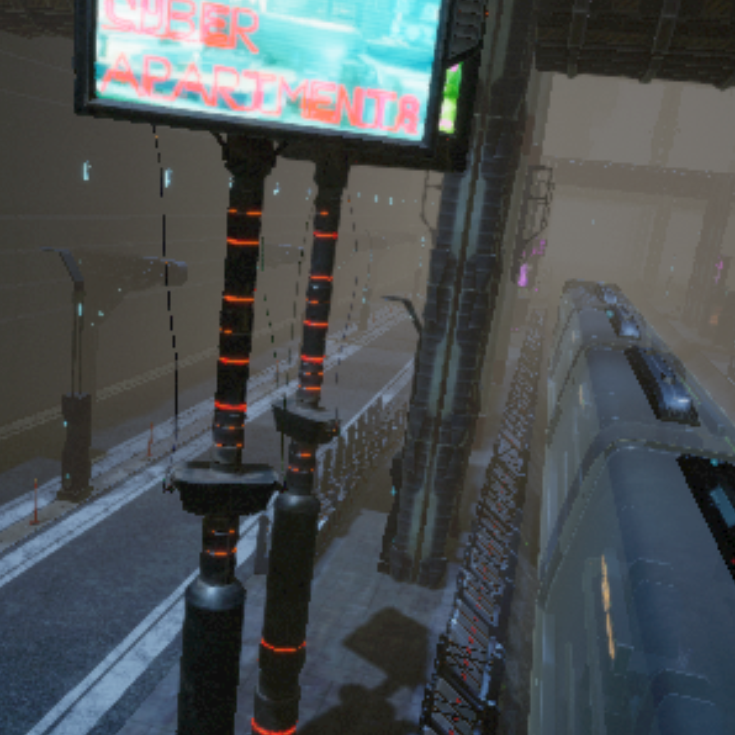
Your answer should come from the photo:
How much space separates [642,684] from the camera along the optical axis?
7581mm

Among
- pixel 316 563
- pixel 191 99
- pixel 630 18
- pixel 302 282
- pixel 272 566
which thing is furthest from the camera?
pixel 302 282

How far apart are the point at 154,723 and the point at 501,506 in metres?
10.9

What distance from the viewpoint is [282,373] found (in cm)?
3262

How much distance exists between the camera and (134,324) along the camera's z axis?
95.5 ft

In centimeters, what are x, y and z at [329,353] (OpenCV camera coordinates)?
(-191, -58, 3778)

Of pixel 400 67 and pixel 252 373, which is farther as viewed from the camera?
pixel 252 373

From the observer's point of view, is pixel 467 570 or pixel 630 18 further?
pixel 467 570

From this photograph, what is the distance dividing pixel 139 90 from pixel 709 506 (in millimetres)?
6248

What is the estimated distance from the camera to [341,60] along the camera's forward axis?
5727 mm

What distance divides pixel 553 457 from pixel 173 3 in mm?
15060

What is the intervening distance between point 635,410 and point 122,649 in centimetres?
1233

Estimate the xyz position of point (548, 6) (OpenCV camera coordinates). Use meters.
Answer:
(2.89, -5.80, 13.18)

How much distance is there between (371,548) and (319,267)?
10.1 meters

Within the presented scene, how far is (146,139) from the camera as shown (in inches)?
1088

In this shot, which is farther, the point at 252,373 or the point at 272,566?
the point at 252,373

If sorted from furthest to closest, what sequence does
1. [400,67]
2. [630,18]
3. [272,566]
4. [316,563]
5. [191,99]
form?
[316,563] → [630,18] → [272,566] → [400,67] → [191,99]

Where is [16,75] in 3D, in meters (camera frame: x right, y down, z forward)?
(-9.23, -7.60, 20.64)

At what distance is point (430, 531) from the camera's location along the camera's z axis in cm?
1561

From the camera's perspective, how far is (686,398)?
39.6ft

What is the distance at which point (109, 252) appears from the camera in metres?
24.1

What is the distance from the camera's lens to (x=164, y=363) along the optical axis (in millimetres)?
31933

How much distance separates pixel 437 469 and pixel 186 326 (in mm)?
20661
